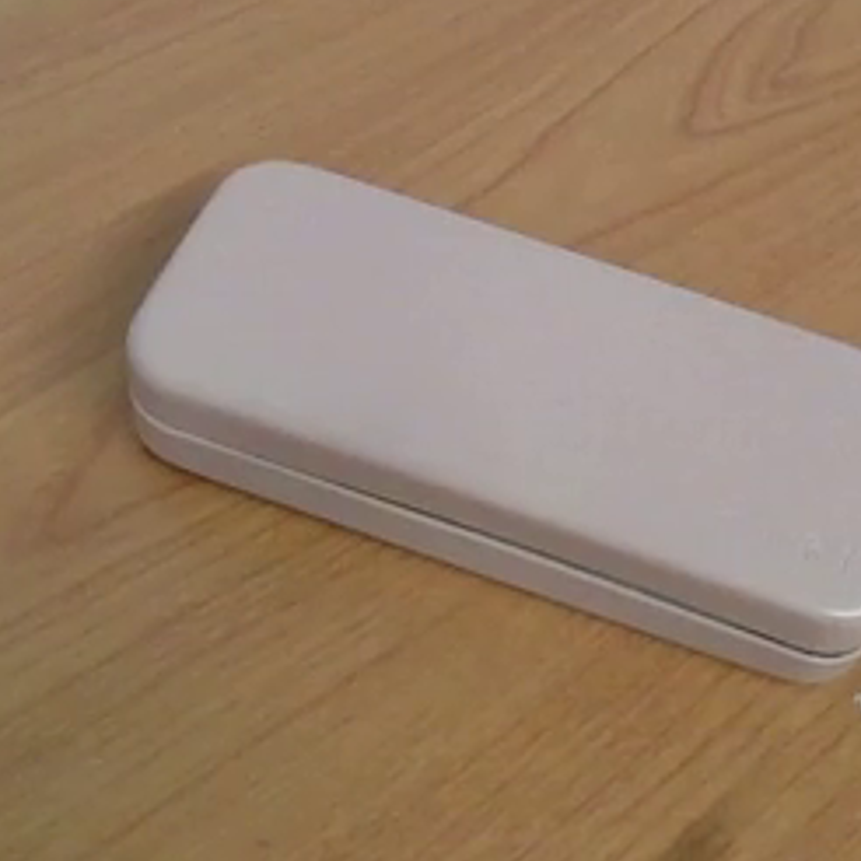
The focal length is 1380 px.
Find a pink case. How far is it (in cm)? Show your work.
Location: (526, 414)
Edges: (477, 572), (585, 258)
Size in the image = √((585 − 477)² + (572 − 258)²) = 332 px
True size ≈ 7.2 cm
Depth = focal length × true size / size in the image = 1380 × 7.2 / 332 = 29.9 cm
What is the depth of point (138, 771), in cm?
25.2
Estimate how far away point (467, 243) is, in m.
0.302
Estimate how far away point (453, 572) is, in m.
0.286
